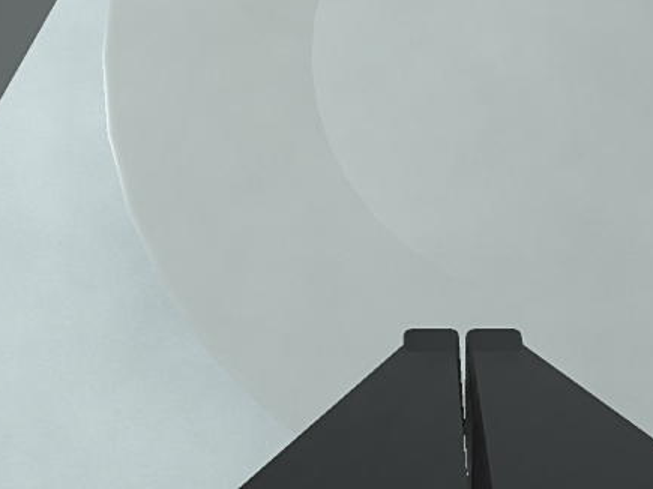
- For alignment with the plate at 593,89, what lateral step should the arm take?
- 0.044 m to the right.
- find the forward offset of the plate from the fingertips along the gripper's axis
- Approximately 0.139 m.
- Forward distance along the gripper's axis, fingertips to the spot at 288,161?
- Approximately 0.128 m.
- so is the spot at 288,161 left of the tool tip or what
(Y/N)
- Y.
